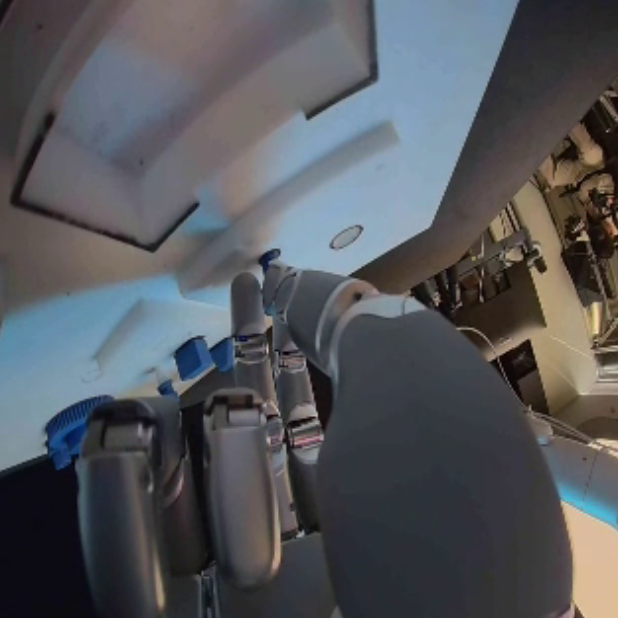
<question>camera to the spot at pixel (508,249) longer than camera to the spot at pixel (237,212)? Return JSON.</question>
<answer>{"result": true}</answer>
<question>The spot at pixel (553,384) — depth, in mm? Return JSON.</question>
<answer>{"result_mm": 2183}</answer>
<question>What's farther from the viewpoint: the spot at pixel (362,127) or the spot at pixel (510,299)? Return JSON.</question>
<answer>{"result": "spot at pixel (510,299)"}</answer>
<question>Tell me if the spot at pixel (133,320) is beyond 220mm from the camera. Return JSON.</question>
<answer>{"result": false}</answer>
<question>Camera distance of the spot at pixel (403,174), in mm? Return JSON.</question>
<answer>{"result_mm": 136}</answer>
